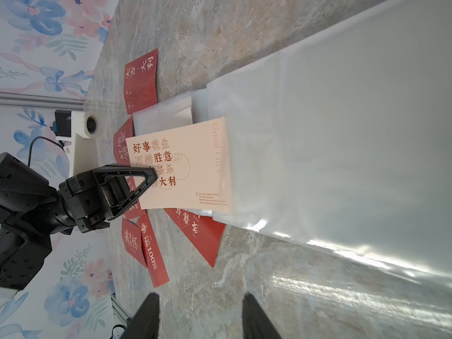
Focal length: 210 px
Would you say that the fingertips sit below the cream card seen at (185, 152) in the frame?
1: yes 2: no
1
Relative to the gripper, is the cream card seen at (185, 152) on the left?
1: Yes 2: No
1
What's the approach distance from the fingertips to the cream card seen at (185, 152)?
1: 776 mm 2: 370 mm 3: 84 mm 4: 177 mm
4
